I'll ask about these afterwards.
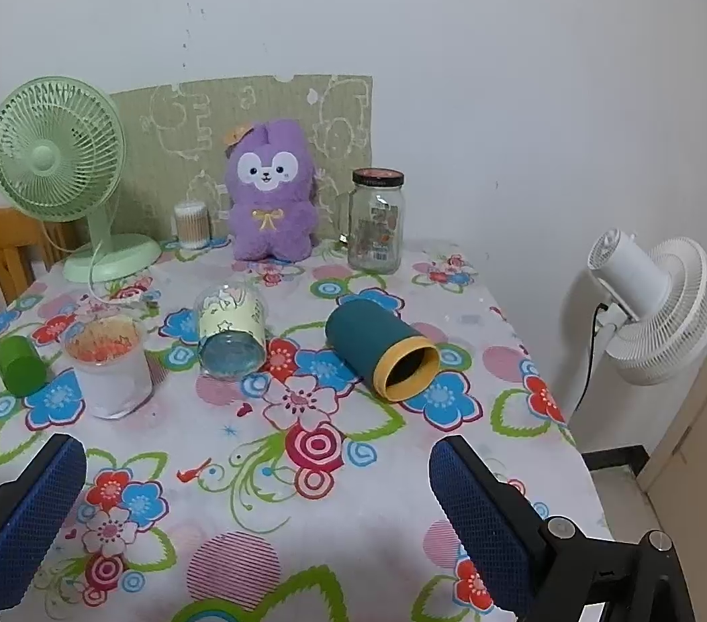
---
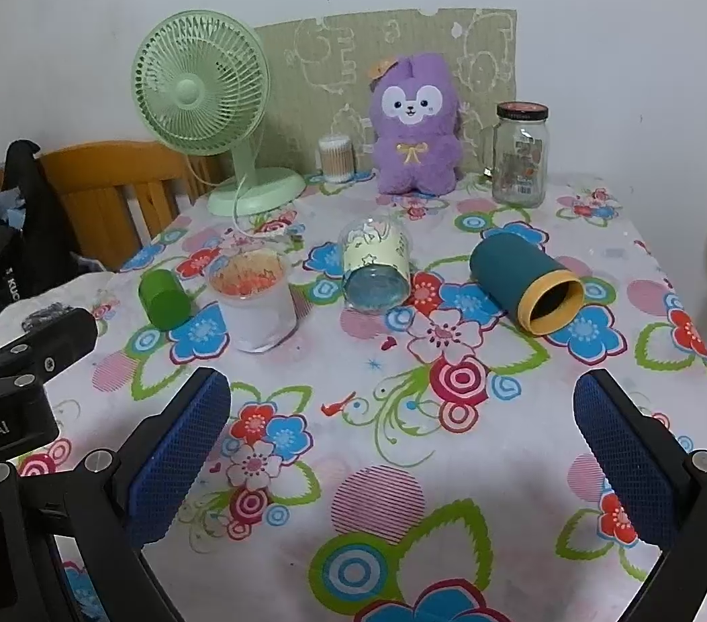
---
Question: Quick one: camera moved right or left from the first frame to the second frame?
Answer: left

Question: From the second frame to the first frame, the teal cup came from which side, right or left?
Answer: right

